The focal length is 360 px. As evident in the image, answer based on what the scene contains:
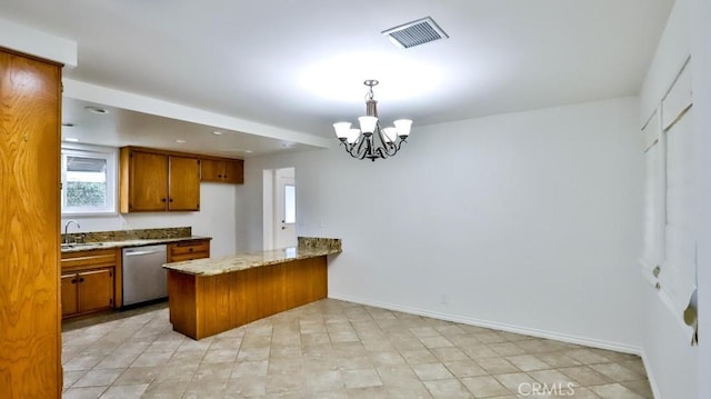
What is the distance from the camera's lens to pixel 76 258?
13.7 feet

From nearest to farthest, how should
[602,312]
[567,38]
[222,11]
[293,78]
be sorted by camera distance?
[222,11], [567,38], [293,78], [602,312]

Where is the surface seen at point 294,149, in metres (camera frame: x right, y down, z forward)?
(-0.89, -0.73, 5.25)

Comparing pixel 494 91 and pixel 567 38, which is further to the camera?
pixel 494 91

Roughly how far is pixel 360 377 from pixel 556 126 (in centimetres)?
293

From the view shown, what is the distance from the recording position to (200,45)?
209cm

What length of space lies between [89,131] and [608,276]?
5.43 metres

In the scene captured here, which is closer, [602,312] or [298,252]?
[602,312]

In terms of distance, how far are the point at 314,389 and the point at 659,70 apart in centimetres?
307

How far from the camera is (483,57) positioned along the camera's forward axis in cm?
231

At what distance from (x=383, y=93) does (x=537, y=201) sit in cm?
192

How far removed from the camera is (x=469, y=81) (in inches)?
109

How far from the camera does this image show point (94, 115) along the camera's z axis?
3.16 meters

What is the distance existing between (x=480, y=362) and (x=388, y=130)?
82.3 inches

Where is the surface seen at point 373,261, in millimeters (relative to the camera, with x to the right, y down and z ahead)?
(242, 821, 4711)

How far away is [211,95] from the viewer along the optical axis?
3018mm

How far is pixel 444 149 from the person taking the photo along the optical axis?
4.16m

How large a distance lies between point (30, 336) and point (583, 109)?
4.42 m

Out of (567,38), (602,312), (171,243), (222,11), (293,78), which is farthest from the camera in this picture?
(171,243)

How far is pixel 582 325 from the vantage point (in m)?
3.37

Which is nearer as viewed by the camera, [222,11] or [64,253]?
[222,11]

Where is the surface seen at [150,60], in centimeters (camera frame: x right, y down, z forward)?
(-133, -90, 231)

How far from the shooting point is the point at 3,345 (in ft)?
5.86
